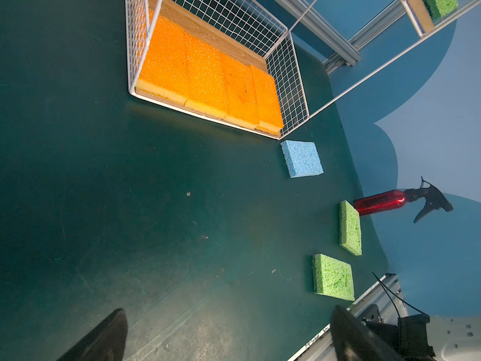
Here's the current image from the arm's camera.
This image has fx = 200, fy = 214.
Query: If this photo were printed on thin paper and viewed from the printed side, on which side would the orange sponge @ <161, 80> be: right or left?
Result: left
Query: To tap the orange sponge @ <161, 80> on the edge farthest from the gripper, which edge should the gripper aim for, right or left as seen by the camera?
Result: left
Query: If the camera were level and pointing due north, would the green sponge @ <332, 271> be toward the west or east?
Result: east
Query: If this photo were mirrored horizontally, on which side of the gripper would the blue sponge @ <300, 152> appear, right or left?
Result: left
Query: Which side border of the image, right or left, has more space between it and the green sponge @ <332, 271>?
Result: left
